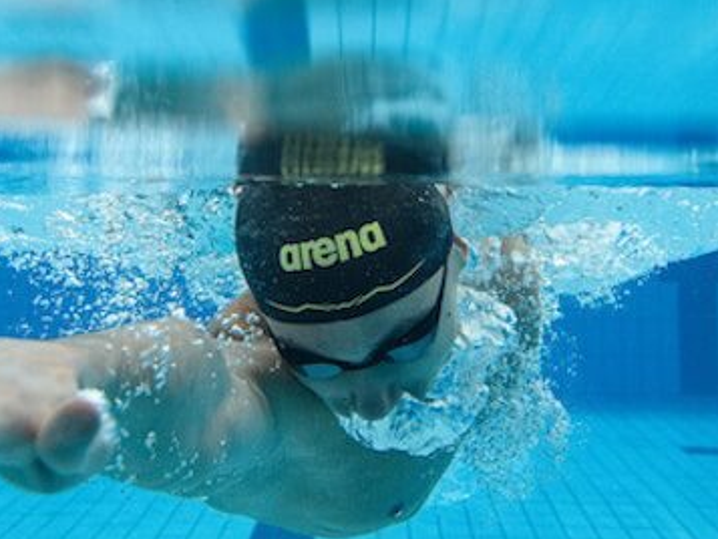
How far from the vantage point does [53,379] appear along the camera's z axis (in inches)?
68.2

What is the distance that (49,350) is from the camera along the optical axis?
74.4 inches

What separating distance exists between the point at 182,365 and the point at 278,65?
1.51 metres

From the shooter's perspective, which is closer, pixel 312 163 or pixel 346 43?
pixel 346 43

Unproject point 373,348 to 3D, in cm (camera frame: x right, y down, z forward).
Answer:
(4, 23, 313)

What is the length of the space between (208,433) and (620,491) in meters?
8.41

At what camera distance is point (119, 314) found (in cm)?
1355

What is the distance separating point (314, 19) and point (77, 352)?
1623mm

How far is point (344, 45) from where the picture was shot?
3364 millimetres

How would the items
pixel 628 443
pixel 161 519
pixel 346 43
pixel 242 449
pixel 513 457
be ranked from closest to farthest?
pixel 242 449 → pixel 346 43 → pixel 513 457 → pixel 161 519 → pixel 628 443

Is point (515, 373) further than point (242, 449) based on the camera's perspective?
Yes

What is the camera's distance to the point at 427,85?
3.66 meters

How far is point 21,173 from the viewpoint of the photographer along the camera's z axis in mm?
4977

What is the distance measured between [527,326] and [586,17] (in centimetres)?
176

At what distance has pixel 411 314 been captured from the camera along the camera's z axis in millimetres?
3130

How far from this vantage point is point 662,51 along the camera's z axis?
11.8ft

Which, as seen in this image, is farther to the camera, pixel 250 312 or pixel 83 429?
pixel 250 312

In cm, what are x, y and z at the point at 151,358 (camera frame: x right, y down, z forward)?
(-44, 19, 220)

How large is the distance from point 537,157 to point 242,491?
221 cm

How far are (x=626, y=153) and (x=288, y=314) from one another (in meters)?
2.37

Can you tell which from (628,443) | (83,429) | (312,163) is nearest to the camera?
(83,429)

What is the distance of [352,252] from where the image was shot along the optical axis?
9.85 feet

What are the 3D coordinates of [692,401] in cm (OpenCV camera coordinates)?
(464, 180, 1518)
